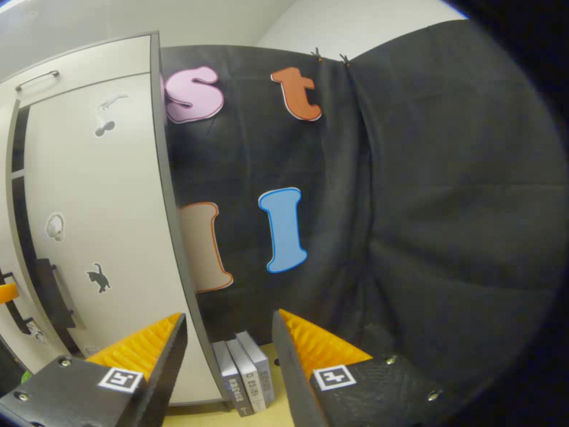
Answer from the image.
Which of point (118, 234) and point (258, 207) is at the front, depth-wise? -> Point (118, 234)
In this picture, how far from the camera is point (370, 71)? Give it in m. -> ~0.800 m
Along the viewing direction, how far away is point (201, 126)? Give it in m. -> ~0.639 m
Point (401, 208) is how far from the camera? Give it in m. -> ~0.750 m
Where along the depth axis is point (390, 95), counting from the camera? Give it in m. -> ~0.744 m
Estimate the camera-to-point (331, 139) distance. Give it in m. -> ~0.824 m
